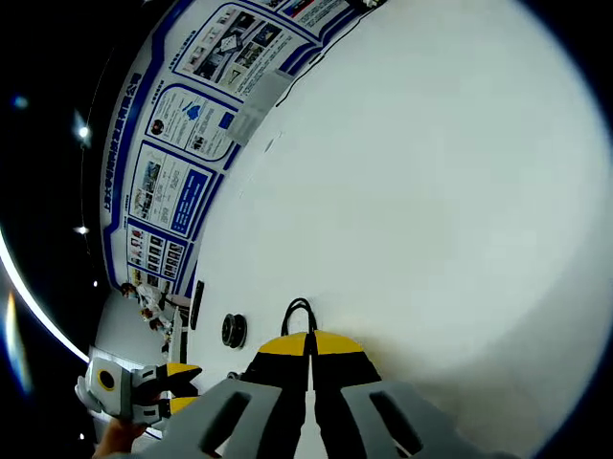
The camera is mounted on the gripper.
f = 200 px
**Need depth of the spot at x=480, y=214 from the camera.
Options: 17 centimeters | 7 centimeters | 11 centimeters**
7 centimeters

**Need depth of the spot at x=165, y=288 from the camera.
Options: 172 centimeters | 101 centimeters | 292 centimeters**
292 centimeters

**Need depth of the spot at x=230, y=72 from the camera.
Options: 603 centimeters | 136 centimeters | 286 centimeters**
136 centimeters

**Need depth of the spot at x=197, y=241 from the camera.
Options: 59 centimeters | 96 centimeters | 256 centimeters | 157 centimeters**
256 centimeters

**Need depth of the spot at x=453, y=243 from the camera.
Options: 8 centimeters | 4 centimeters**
8 centimeters

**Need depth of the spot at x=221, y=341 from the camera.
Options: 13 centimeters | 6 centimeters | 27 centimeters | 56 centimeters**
27 centimeters

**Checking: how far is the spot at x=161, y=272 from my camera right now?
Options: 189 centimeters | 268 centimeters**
268 centimeters

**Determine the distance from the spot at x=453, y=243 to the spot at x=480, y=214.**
2 centimeters

